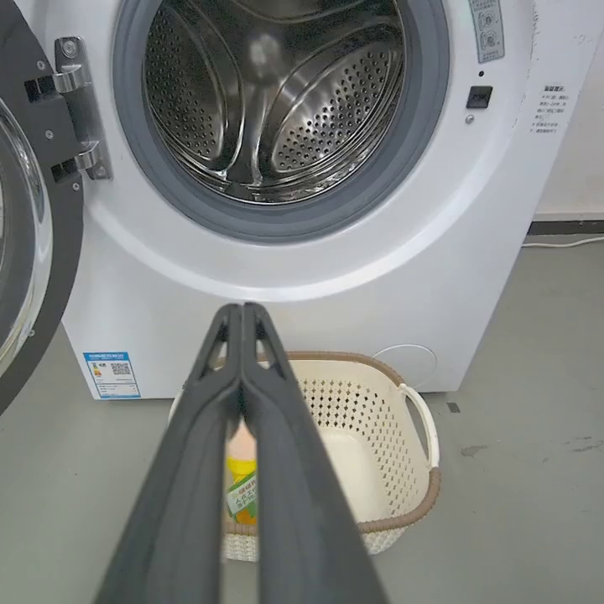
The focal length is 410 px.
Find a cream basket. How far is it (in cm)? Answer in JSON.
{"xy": [358, 395], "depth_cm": 60.3}
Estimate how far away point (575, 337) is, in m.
0.813
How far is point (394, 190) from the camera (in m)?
0.486
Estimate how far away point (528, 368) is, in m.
0.760
